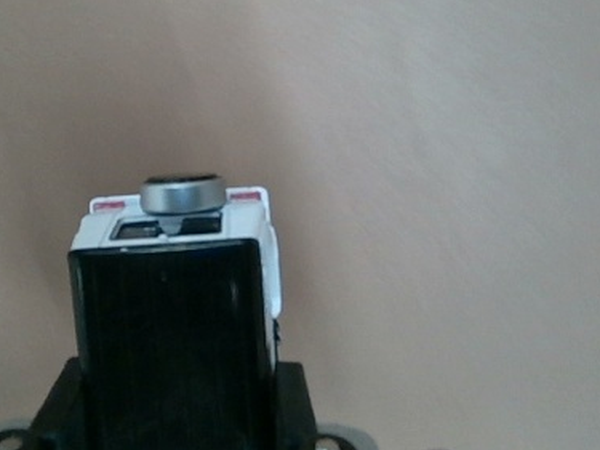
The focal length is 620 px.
(1) How far would I have to move to get from the spot at pixel (x=160, y=397) to the white jeep toy at (x=176, y=364) in a straight line? In cm, please.
Solution: Around 0.9 cm.
(2) How far would I have to move to get from the spot at pixel (x=517, y=271) to the spot at pixel (x=100, y=136) in a straight line? In cm, please.
Solution: Around 16.4 cm.
(3) How far would I have to move to get from the spot at pixel (x=514, y=412) to the spot at pixel (x=66, y=404) in a straight line? In cm, please.
Solution: Around 18.3 cm.
(4) How far would I have to move to get from the spot at pixel (x=584, y=18) to the spot at pixel (x=573, y=361) in a straight line? In cm, please.
Solution: Around 12.7 cm.
(5) Looking at this photo, what's the depth of the white jeep toy at (x=176, y=364)? In cm, please.
Solution: Around 14.3 cm.
